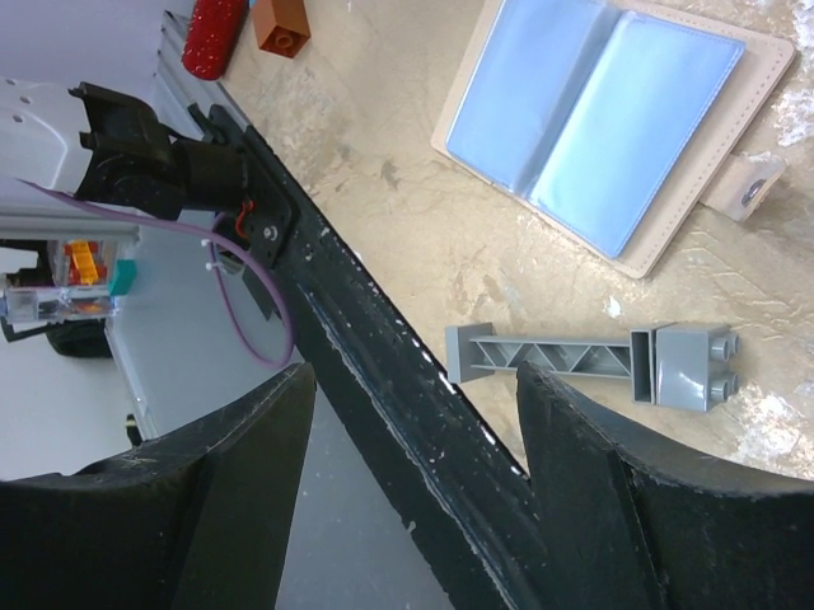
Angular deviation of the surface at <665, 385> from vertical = 89 deg
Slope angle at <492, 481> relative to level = 0 deg
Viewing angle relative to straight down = 46 deg
